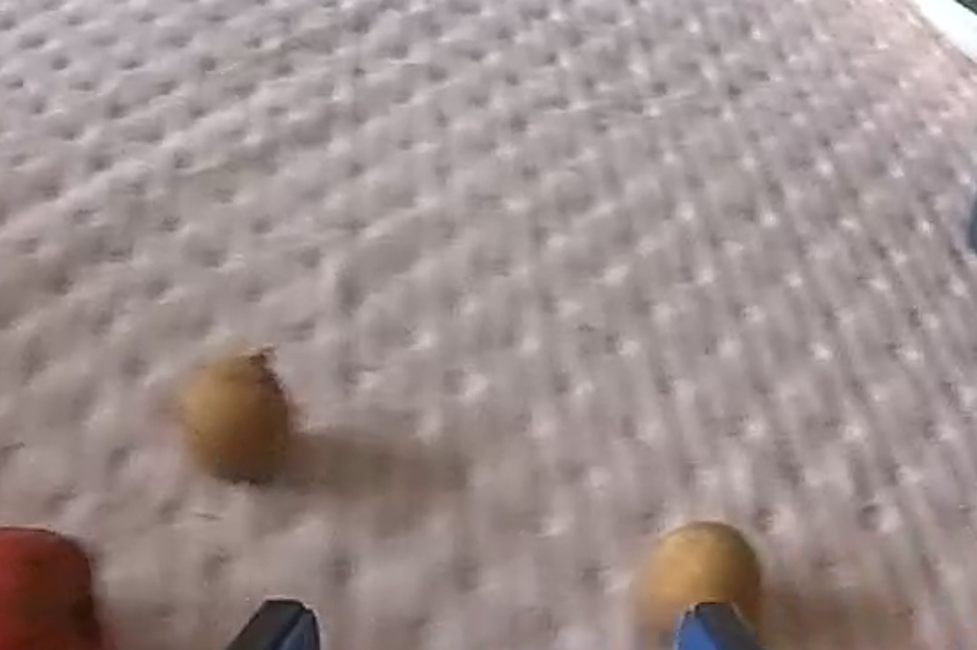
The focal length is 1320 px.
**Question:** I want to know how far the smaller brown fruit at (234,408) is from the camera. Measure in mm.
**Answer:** Close to 270 mm.

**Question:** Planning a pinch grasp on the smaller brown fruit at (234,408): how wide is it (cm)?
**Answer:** Roughly 2.3 cm.

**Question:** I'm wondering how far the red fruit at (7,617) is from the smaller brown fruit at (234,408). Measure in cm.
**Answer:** Roughly 7.3 cm.

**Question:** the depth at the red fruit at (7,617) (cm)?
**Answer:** The camera is 21.2 cm from the red fruit at (7,617).

